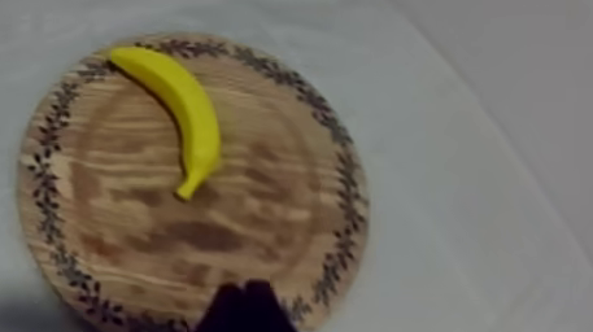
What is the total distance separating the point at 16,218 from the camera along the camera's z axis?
34.3cm

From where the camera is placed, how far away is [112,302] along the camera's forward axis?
34.0 centimetres

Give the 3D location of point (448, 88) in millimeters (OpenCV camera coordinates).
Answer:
(184, -93, 587)

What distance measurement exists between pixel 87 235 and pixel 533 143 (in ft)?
1.684

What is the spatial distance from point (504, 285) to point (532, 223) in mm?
100

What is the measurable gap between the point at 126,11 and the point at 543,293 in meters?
0.541

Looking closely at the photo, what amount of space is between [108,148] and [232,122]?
0.114m

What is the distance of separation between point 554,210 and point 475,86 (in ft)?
0.613

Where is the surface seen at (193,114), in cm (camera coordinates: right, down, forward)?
(-8.4, -4.2, 40.7)

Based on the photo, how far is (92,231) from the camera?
0.362m

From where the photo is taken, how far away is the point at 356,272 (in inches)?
16.65

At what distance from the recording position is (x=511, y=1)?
548mm

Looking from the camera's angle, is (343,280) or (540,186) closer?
(343,280)

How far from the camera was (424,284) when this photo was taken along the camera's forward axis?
45.8 cm

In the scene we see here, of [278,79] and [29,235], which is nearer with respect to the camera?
[29,235]

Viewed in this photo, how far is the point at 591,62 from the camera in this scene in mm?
507

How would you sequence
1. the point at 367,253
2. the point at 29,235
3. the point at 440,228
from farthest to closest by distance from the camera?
the point at 440,228, the point at 367,253, the point at 29,235

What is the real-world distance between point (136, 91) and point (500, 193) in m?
0.406

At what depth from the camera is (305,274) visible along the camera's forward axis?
409mm

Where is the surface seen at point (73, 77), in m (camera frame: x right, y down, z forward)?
(-0.195, -0.080, 0.408)

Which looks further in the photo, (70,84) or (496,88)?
(496,88)

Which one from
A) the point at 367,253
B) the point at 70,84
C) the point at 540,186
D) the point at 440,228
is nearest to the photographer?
the point at 70,84

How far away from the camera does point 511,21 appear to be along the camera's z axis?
556 millimetres
